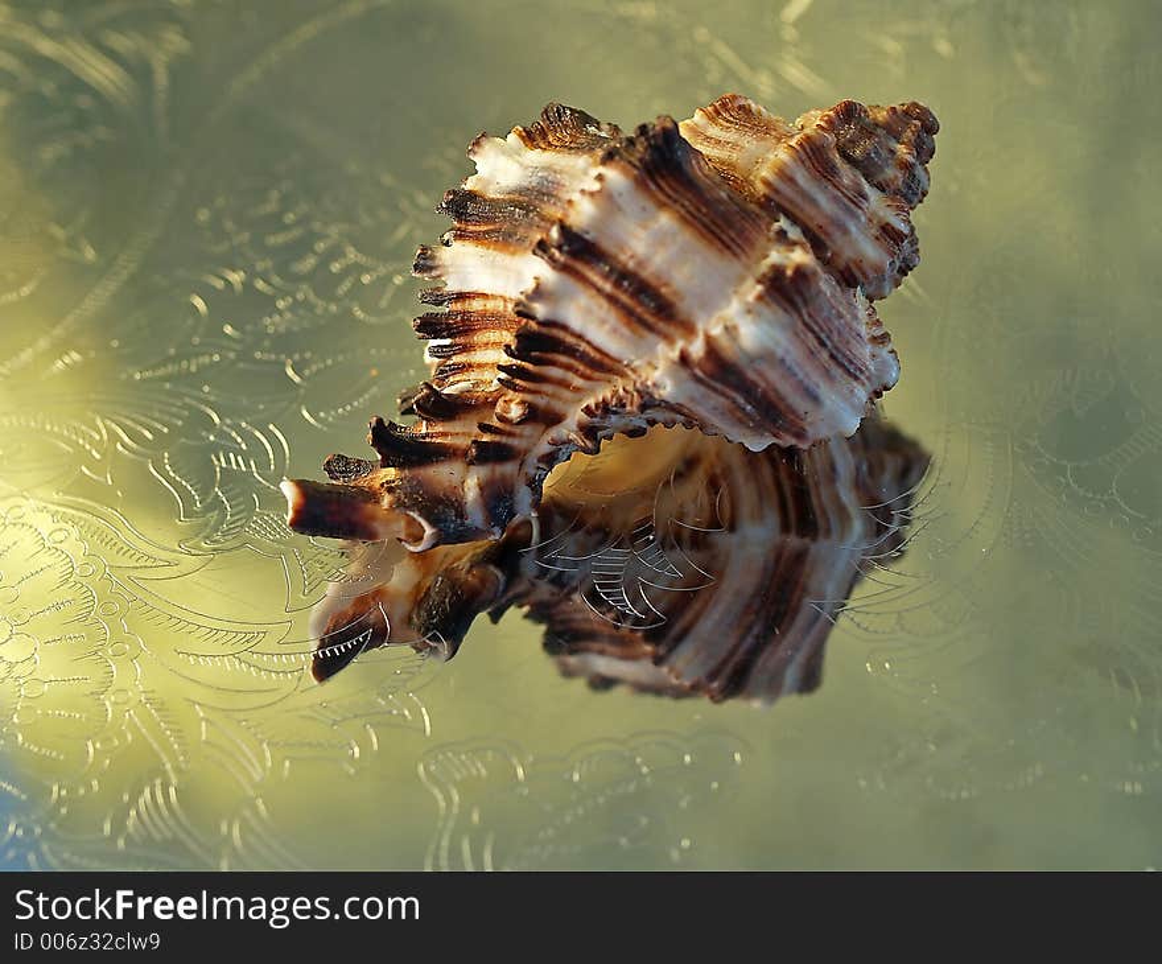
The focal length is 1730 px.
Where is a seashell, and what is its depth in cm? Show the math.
Position in the image: (637, 307)
Edge pixels: (288, 491), (932, 148)
Apparent span = sqrt((932 - 288)^2 + (491 - 148)^2) = 730 px
True span ≈ 7.0 cm
Distance from the camera = focal length * true span / apparent span = 1730 * 7.0 / 730 = 16.6 cm
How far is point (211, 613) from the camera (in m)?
0.18
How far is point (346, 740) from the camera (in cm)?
17.0
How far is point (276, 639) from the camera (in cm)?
17.8
